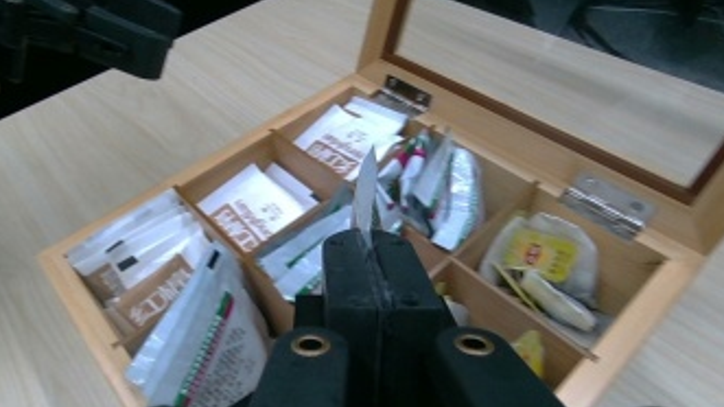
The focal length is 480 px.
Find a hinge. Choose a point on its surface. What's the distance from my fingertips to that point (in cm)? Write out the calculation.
Where the fingertips would meet: pixel (358, 263), depth ≈ 11.2 cm
Hinge: pixel (602, 202), depth ≈ 23.5 cm
Ahead = object depth - fingertip depth = 23.5 - 11.2 = 12.3 cm
Right of the fingertips ≈ 13.2 cm
Down from the fingertips ≈ -2.3 cm
Distance = √(ahead² + right² + down²) = √(12.3² + 13.2² + (-2.3)²) = 18.2 cm
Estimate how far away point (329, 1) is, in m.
0.571
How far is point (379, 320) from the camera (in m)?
0.079
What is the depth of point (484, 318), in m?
0.223
